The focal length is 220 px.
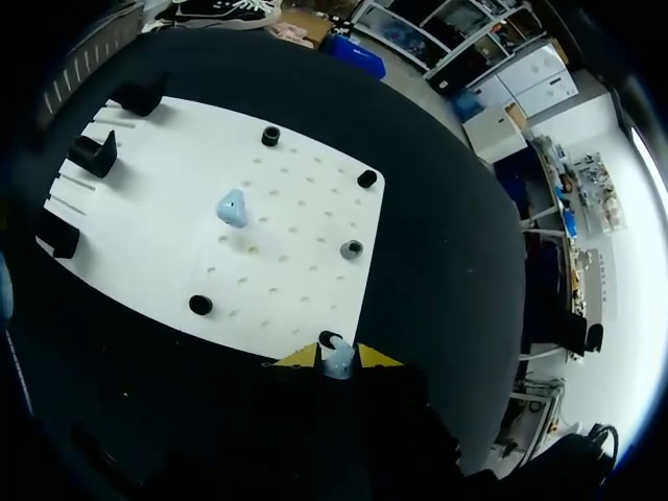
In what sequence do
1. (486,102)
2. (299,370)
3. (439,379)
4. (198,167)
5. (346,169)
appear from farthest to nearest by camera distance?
(486,102) → (439,379) → (346,169) → (198,167) → (299,370)

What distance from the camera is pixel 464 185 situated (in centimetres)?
25.5

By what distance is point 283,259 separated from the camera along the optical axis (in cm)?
13.3

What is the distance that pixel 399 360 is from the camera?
0.542 feet

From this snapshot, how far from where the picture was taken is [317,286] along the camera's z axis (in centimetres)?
14.0

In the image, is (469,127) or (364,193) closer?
(364,193)

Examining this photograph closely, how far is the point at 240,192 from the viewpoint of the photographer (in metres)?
0.099

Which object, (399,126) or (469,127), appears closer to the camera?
(399,126)

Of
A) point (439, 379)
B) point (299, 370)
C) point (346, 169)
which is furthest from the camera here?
point (439, 379)

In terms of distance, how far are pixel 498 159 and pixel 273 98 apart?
2767 mm

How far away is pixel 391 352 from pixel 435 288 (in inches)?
2.96

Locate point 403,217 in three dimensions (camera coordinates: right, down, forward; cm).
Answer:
(5.8, -4.0, 18.9)

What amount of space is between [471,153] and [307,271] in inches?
13.76

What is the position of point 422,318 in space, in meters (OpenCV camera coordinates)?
(0.074, 0.051, 0.182)

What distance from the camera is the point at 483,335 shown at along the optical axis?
226mm

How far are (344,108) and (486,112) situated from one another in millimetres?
2573

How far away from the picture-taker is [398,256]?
0.180 m

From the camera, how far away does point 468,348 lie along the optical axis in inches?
8.20

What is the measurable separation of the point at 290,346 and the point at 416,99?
2385mm

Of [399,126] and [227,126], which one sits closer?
[227,126]

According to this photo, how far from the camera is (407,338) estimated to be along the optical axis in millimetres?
172

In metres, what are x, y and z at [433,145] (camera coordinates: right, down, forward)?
(0.124, -0.153, 0.240)

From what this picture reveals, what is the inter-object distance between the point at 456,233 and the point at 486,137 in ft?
7.898
